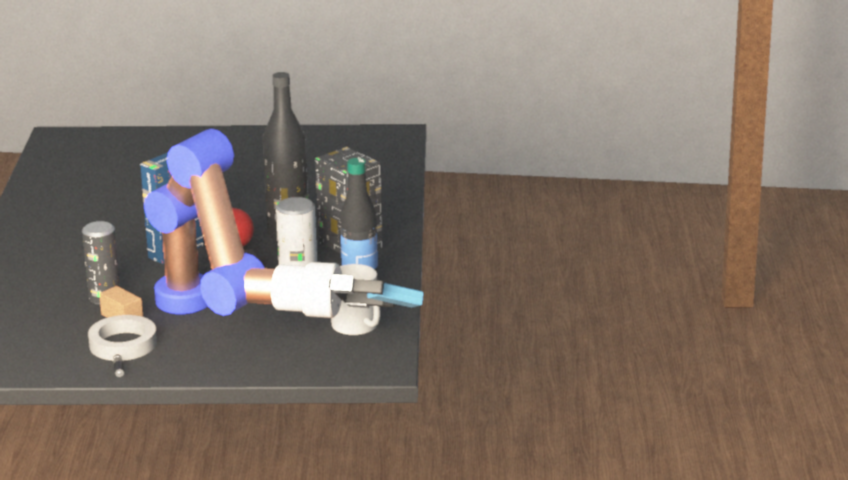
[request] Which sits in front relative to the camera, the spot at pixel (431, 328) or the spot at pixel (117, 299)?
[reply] spot at pixel (117, 299)
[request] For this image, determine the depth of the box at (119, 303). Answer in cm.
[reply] 328
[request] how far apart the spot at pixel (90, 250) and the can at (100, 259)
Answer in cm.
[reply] 2
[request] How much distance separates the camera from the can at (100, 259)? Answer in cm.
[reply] 332
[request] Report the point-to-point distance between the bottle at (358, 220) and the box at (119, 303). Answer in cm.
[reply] 41
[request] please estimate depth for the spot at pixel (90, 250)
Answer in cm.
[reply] 332
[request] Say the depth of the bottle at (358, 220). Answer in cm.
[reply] 333
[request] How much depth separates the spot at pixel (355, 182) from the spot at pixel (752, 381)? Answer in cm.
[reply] 138
